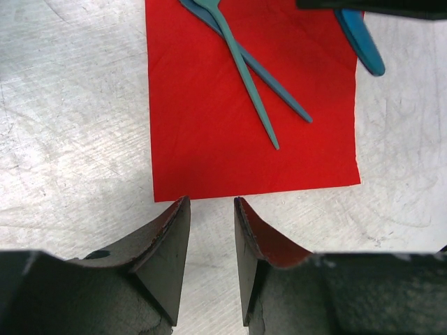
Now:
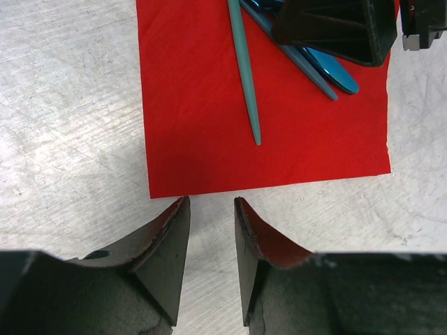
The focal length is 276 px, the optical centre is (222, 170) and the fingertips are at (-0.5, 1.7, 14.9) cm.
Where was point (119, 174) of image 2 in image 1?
[126, 179]
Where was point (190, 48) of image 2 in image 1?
[189, 80]
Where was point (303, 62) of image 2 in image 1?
[282, 91]
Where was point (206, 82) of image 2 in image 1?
[202, 106]
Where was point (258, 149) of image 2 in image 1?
[246, 161]
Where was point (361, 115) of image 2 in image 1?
[332, 133]
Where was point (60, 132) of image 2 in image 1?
[79, 144]
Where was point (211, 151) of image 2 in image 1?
[206, 162]
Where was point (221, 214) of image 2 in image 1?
[213, 215]
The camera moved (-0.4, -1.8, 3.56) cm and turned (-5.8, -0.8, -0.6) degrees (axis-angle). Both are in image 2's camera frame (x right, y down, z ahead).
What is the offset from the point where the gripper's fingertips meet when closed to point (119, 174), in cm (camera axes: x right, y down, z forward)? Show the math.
Same point in image 1: (126, 179)
Lens distortion: small
Without the rotation = (126, 179) rotated by (5.8, 0.8, 0.6) degrees = (130, 150)
Parallax in y = 150 - 174 = -24 px
Pixels from centre = 150 - 170 = -20 px
Depth = (focal length * move down - pixels from centre * move ahead) / parallax = (276 * (-1.8) - (-20) * 3.56) / (-24) = (-496.8 - (-71.2)) / (-24) = -425.6 / (-24) = 17.7 cm
Right of the camera = (x - centre x) * depth / focal length = (119 - 222) * 17.7 / 276 = -6.6 cm
Down from the camera = (y - centre y) * depth / focal length = (174 - 170) * 17.7 / 276 = 0.3 cm
From the fingertips = (right, down, depth) - fingertips = (-6.6, 0.3, 17.7) - (-0.5, 1.7, 14.9) = (-6.1, -1.4, 2.8) cm
Would closing now pinch that exact spot? no
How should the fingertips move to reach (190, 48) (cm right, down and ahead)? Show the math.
Same point in image 1: (189, 80)
Lens distortion: small
Without the rotation = (189, 80) rotated by (5.8, 0.8, 0.6) degrees = (193, 48)
Parallax in x = 193 - 190 = 3 px, too small to triangulate
Depth by eye ≈ 18.4 cm
Right of the camera = (x - centre x) * depth / focal length = (190 - 222) * 18.4 / 276 = -2.1 cm
Down from the camera = (y - centre y) * depth / focal length = (48 - 170) * 18.4 / 276 = -8.1 cm
From the fingertips = (right, down, depth) - fingertips = (-2.1, -8.1, 18.4) - (-0.5, 1.7, 14.9) = (-1.6, -9.8, 3.5) cm
Would closing now pinch that exact spot? no
